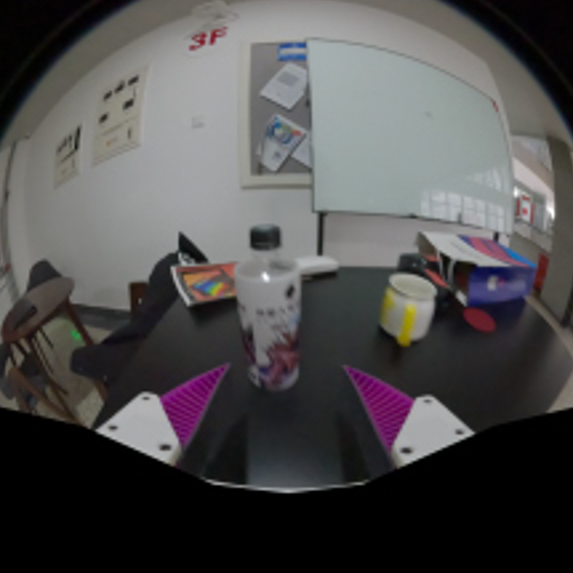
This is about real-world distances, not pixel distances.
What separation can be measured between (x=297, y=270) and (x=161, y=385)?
0.235 m

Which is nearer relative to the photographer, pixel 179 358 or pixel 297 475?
pixel 297 475

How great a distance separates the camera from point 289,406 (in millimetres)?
246

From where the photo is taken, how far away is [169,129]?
1052 mm

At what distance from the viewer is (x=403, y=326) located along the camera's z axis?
0.299 metres

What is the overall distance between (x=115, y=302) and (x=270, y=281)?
6.768ft

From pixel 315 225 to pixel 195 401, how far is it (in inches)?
50.90

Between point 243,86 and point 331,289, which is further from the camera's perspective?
point 243,86

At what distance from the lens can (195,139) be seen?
109.8cm

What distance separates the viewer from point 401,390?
25.2 centimetres

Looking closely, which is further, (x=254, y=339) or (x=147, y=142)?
(x=147, y=142)

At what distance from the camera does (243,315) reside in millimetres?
233

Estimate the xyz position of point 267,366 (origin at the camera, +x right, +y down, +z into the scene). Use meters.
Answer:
(-0.021, 0.089, 0.249)

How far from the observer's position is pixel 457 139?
0.679 m

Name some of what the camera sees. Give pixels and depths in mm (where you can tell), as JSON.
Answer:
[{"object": "dark bag", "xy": [155, 305], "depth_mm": 595}, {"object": "whiteboard", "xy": [417, 145], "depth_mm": 723}, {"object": "yellow cup", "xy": [409, 310], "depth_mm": 291}, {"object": "dark table", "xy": [310, 425], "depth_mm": 221}, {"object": "clear plastic bottle", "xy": [270, 323]}]

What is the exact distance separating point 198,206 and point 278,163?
542mm

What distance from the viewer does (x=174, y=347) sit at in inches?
13.00

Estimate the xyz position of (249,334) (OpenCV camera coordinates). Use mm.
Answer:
(-39, 50, 238)
